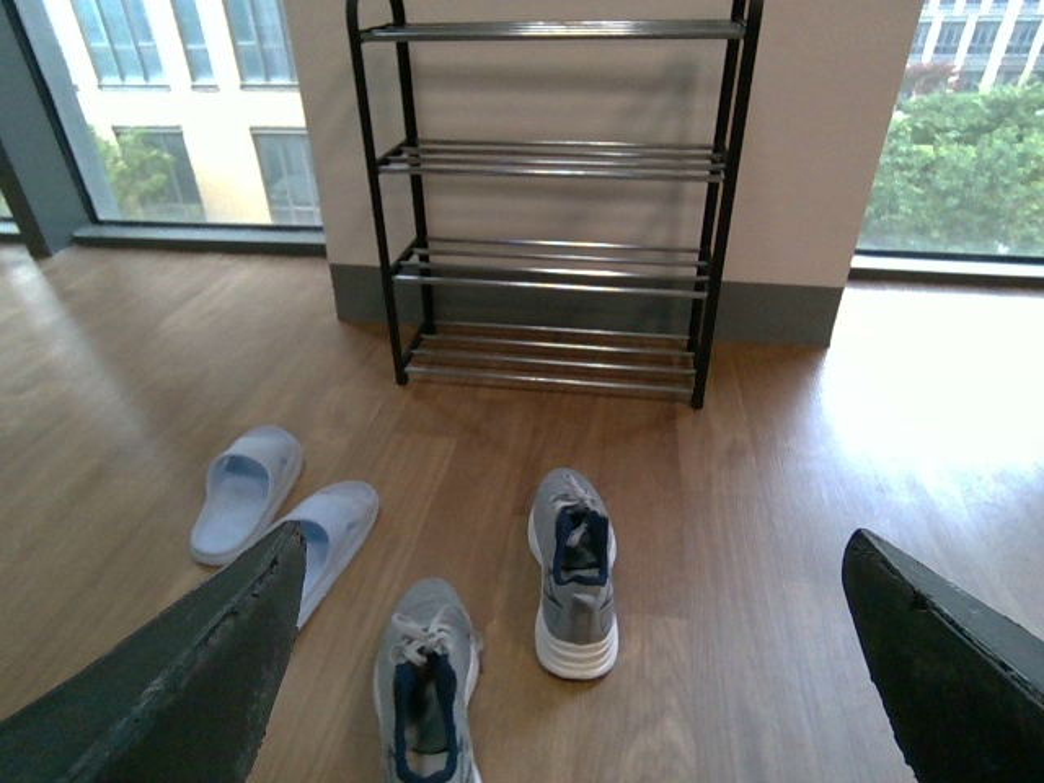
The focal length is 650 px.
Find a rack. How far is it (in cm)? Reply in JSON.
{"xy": [658, 362], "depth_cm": 117.7}
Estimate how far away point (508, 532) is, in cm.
82.4
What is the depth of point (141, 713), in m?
0.06
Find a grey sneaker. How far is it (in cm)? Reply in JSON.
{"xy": [571, 530], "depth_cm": 63.2}
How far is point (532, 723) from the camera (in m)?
0.63
